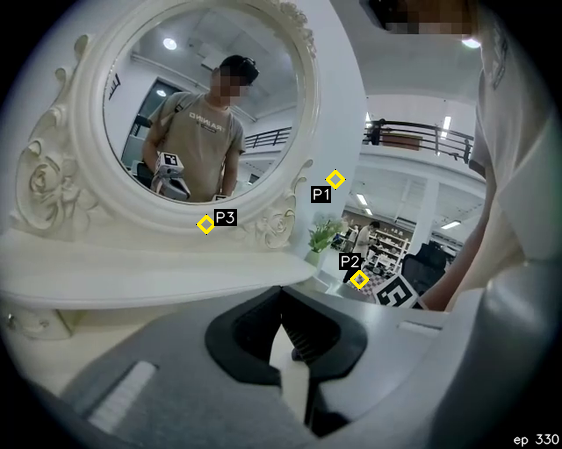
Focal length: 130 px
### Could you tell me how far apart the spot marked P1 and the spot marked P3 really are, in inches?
24.0 inches

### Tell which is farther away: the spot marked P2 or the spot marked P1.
the spot marked P2

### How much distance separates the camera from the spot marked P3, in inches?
9.3 inches

